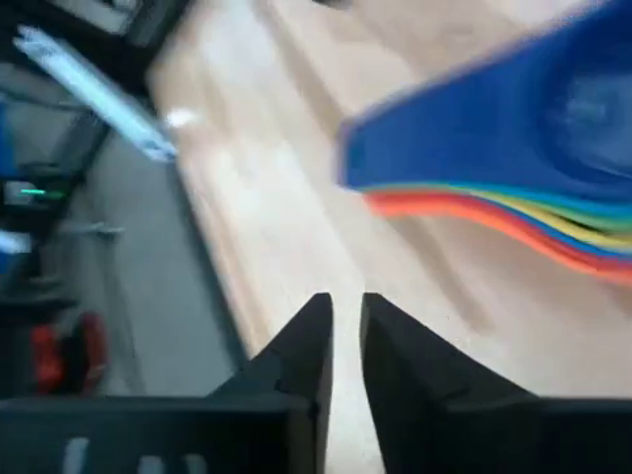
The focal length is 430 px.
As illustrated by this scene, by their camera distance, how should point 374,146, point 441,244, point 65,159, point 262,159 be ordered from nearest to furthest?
point 374,146
point 441,244
point 262,159
point 65,159

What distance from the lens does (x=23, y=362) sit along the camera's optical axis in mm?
1979

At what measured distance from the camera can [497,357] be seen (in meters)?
0.183

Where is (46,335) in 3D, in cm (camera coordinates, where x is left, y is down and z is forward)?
(134.0, 48.8, 207.9)

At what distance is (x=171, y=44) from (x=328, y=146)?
9.75 inches

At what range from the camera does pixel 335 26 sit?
27.1 cm

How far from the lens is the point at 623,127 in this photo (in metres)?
0.110

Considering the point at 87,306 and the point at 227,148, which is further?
the point at 87,306

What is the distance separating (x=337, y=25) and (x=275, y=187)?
109mm

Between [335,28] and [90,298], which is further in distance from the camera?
[90,298]

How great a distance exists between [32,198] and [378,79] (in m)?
0.465

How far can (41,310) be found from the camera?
7.120 ft

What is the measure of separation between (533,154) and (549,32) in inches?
1.46

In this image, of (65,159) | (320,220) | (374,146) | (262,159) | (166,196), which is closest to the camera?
(374,146)

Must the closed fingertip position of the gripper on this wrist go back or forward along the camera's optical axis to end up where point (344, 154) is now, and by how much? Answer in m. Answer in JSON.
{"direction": "forward", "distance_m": 0.069}

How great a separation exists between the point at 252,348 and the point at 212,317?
47mm

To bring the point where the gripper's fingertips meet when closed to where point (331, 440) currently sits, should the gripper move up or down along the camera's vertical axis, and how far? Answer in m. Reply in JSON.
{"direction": "down", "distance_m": 0.091}

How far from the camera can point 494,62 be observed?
13.1 cm

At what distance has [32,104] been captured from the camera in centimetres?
277.2

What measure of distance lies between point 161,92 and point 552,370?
39.4 cm

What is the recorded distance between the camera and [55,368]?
199.7 centimetres

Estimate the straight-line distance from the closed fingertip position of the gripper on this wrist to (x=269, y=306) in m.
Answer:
0.173

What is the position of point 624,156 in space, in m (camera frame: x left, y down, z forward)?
(-0.078, -0.020, 0.109)

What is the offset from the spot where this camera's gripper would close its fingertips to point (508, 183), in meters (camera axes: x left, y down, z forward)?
(-0.047, -0.035, 0.015)

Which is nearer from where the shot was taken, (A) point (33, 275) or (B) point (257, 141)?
(B) point (257, 141)

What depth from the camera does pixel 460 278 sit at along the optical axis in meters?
0.198

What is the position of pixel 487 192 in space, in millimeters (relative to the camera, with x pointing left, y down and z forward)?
(-52, -13, 129)
